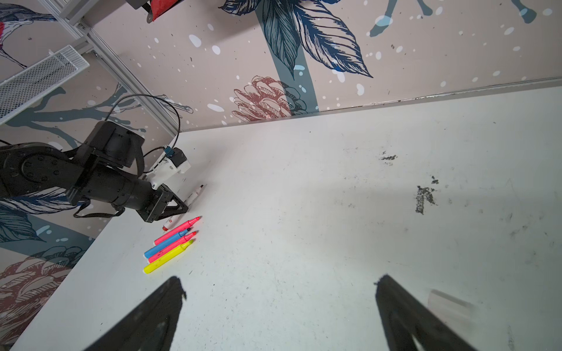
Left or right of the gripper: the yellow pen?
Easy: left.
